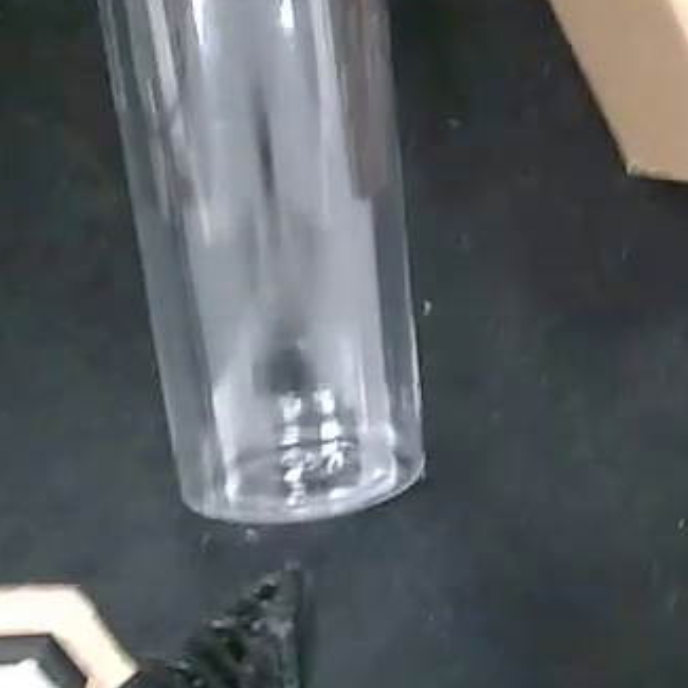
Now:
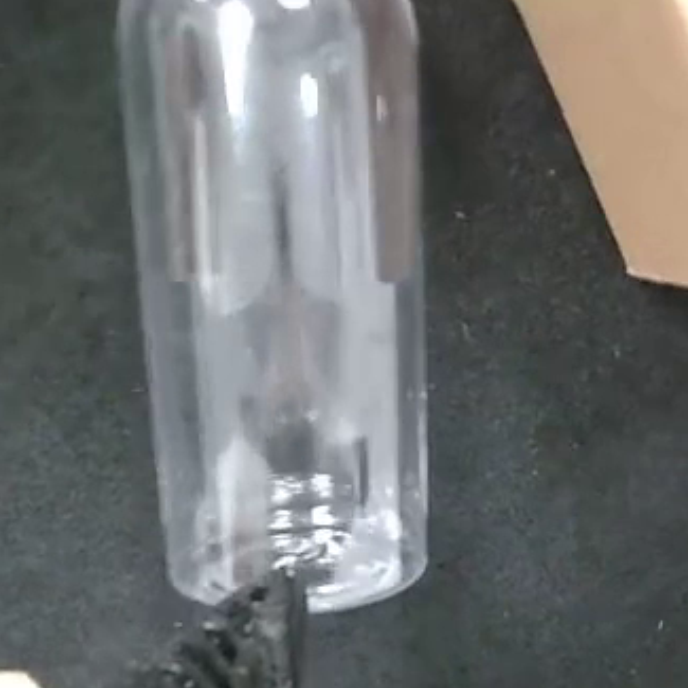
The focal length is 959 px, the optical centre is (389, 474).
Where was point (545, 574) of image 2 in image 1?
[561, 478]
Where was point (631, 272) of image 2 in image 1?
[630, 168]
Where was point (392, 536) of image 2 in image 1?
[389, 444]
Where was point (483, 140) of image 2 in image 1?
[473, 44]
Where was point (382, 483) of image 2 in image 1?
[374, 397]
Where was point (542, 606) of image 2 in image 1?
[561, 509]
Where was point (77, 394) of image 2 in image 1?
[97, 325]
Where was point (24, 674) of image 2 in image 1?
[71, 588]
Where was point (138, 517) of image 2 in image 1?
[164, 439]
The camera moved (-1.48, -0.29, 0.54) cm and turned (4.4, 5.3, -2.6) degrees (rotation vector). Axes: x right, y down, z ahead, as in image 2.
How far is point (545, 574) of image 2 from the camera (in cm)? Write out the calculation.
Match in image 1: (561, 478)
Lens distortion: small
With the camera's turn undone = (561, 478) rotated by (-4.4, -5.3, 2.6) degrees = (469, 557)
Shift in x = 469 − 545 = -76 px
Pixels from centre = 469 − 389 = 80 px
Depth = (focal length × move right − pixels from centre × move ahead) ÷ shift = (959 × (-1.48) − 80 × 0.54) ÷ (-76) = (-1419.32 − 43.2) ÷ (-76) = -1462.52 ÷ (-76) = 19.2 cm
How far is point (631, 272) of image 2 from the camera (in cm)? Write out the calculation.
Match in image 1: (630, 168)
Lens distortion: small
With the camera's turn undone = (630, 168) rotated by (-4.4, -5.3, 2.6) degrees = (545, 261)
Shift in x = 545 − 631 = -86 px
Pixels from centre = 545 − 389 = 156 px
Depth = (focal length × move right − pixels from centre × move ahead) ÷ shift = (959 × (-1.48) − 156 × 0.54) ÷ (-86) = (-1419.32 − 84.24) ÷ (-86) = -1503.56 ÷ (-86) = 17.5 cm
